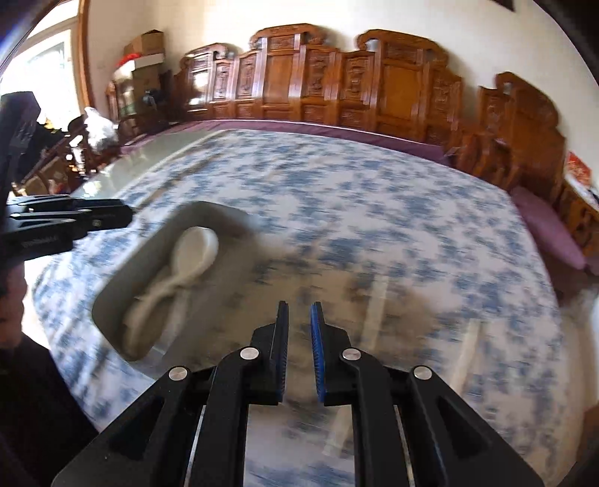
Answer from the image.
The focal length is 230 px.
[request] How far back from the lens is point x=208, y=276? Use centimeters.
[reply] It's roughly 26.5 centimeters from the lens.
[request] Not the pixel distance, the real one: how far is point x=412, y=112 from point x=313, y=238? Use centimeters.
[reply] About 112.0 centimeters, straight-line.
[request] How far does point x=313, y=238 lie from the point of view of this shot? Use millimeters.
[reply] Close to 314 millimeters.
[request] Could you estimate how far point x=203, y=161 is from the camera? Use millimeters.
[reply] About 523 millimeters.
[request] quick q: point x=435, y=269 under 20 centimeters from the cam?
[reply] no
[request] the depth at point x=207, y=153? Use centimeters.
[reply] About 56.6 centimeters.
